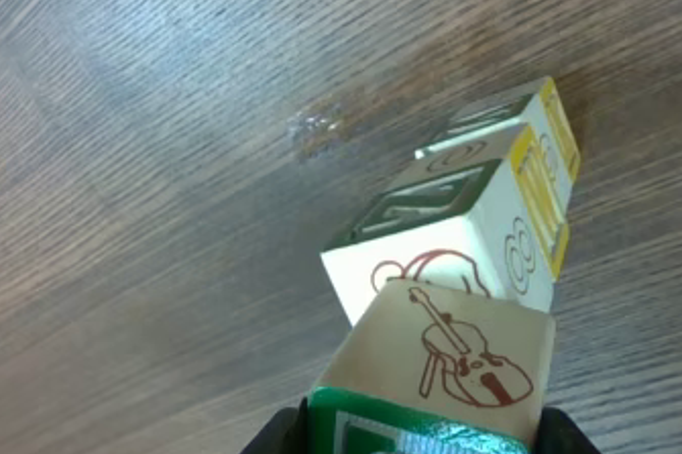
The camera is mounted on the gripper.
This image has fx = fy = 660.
To keep a napkin apart from the pale wooden cube at x=463, y=229, which side of the photo, right or left, should it be placed on?
Left

Say someone nudges the pale wooden cube at x=463, y=229 straight away from the middle of the picture. Would it slide left or right?
Right

With a gradient filter shading the upper part of the frame, which of the brown violin drawing or the pale wooden cube at x=463, y=229 receives heavier shading?
The pale wooden cube

Cropping away the upper part of the picture bit by bit, which of the pale wooden cube at x=463, y=229 or the brown violin drawing is the last to remain?
The brown violin drawing

